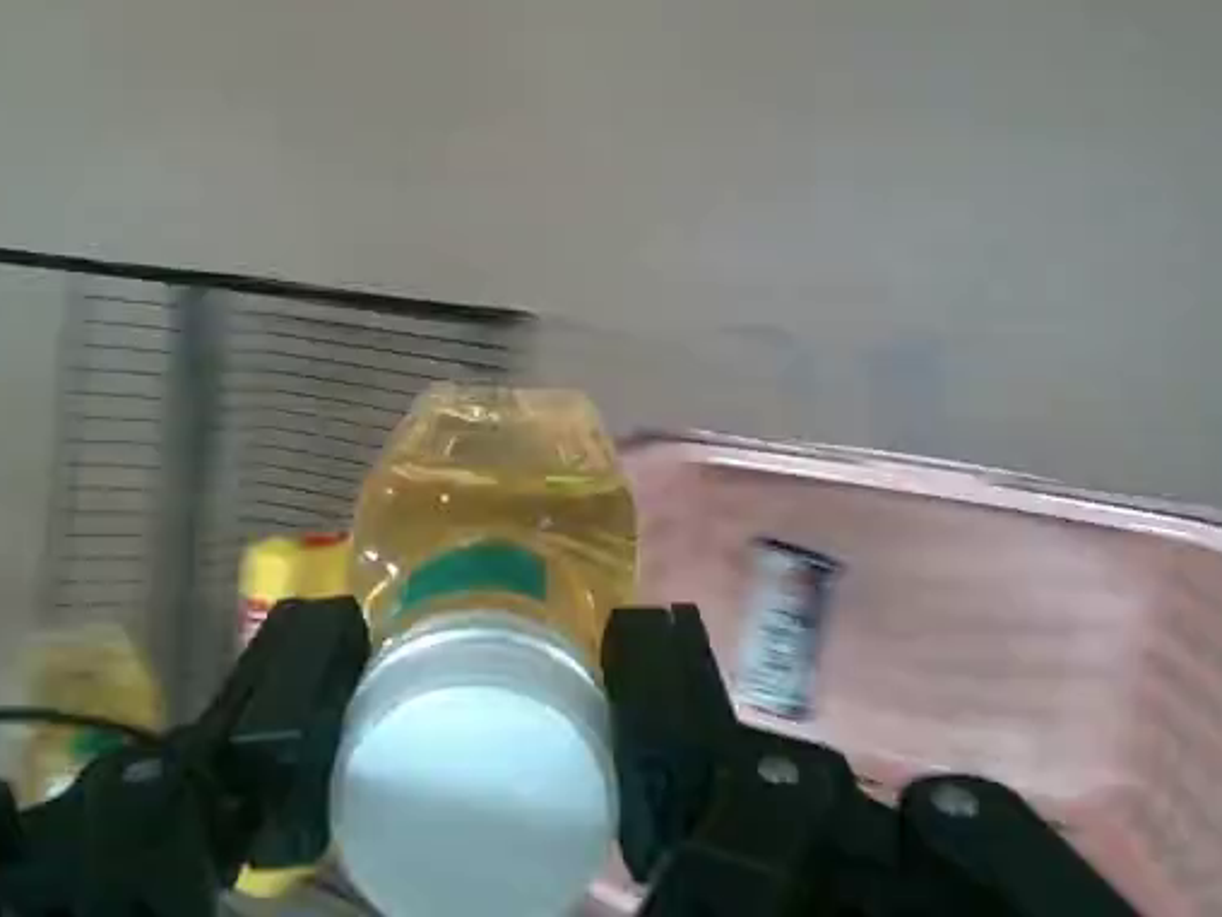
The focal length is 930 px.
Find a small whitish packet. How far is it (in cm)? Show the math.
Position in the image: (795, 578)
Edge pixels: (768, 713), (797, 547)
Size in the image = √((797 - 768)² + (713 - 547)²) = 169 px
Physical size ≈ 8.9 cm
Distance = focal length × physical size / size in the image = 930 × 8.9 / 169 = 49.0 cm
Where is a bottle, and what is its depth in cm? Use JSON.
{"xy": [494, 518], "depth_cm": 17.1}
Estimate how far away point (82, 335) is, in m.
0.698
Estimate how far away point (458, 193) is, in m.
0.592
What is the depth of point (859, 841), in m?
0.091
